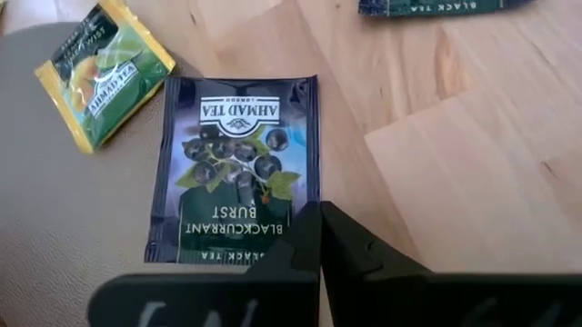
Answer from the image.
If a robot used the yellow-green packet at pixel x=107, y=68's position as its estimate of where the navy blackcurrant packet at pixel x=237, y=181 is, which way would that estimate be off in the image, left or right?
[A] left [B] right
A
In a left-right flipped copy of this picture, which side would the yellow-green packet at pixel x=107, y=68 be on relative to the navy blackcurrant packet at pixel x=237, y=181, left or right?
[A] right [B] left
A
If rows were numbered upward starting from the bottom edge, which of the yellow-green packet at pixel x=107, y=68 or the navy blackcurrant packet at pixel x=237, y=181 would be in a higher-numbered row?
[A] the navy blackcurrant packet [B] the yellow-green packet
B
